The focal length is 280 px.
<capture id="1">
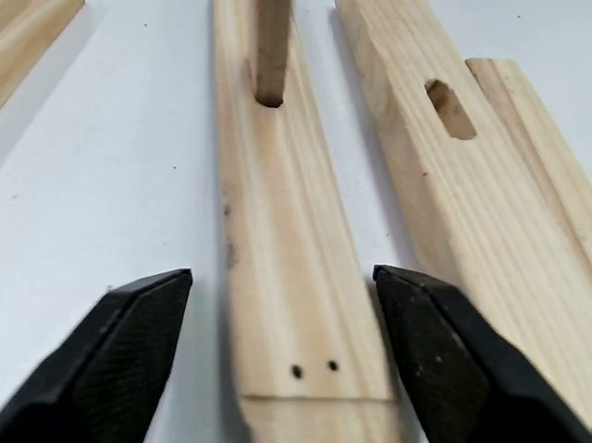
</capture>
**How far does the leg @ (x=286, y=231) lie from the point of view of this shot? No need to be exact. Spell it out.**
Four inches.

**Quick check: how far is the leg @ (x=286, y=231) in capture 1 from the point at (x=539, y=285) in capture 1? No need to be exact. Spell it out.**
Three inches.

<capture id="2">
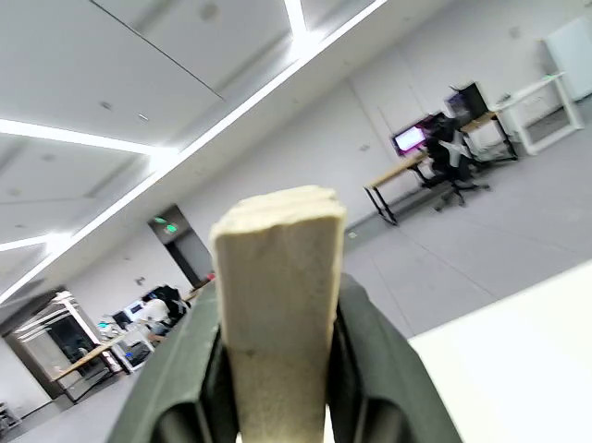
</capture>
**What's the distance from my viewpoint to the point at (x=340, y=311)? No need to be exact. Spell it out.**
Three inches.

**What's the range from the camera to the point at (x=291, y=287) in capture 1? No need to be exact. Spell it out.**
Three inches.

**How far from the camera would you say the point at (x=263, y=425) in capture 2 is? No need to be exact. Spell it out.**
Three inches.

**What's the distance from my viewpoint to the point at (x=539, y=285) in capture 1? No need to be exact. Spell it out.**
Four inches.

